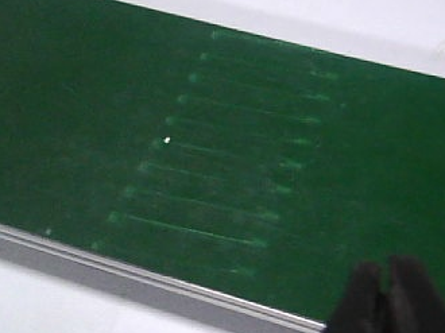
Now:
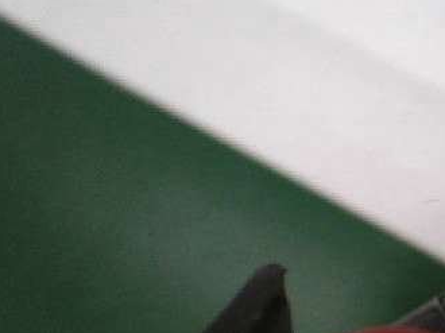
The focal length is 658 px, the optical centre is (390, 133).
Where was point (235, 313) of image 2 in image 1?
on the gripper
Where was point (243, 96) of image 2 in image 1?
hidden
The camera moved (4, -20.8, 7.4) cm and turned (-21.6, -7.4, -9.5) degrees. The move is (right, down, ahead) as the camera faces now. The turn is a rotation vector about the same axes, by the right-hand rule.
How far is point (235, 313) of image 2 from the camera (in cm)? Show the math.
Same point in image 1: it moves with the camera, so can't triangulate
Depth ≈ 9.4 cm
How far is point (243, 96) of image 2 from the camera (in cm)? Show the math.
Same point in image 1: hidden, so can't triangulate
Depth ≈ 33.4 cm
